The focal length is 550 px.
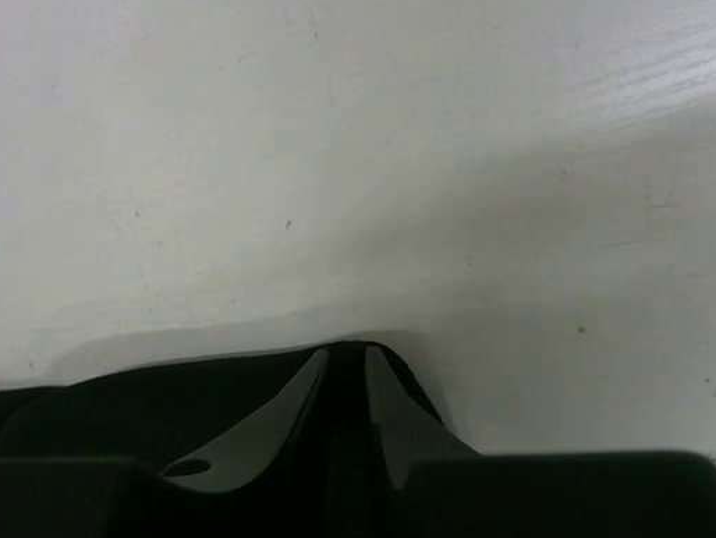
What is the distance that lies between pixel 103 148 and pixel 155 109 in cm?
3.6

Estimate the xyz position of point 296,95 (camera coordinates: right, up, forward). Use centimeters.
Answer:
(-1.9, 5.3, 16.9)

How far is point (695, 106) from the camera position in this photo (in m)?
0.12

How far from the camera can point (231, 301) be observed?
0.20 meters

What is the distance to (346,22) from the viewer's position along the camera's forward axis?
0.16m

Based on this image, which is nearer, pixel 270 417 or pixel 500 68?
pixel 270 417

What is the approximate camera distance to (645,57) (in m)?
0.12

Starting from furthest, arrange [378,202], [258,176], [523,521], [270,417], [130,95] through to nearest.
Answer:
[130,95] > [258,176] > [378,202] > [270,417] > [523,521]

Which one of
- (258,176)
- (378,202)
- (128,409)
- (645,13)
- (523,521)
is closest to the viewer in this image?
(523,521)

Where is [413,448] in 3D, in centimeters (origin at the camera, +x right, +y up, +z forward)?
(0.8, -2.7, 8.1)

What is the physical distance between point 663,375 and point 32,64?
0.866ft

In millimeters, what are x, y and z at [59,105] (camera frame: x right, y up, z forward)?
(-125, 69, 232)

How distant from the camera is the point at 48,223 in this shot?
0.829 ft

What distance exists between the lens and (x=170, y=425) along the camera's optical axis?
0.712 feet

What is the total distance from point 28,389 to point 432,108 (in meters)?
0.27

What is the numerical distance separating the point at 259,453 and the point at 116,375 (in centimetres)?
18.6

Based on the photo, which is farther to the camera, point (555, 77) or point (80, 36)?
point (80, 36)

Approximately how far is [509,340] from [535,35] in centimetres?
7.6

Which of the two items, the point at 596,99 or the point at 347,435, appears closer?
the point at 596,99

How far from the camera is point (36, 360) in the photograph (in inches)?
11.07

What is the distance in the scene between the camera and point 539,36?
0.426 feet

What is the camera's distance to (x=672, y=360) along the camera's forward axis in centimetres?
12.5

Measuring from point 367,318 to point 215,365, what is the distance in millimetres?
71
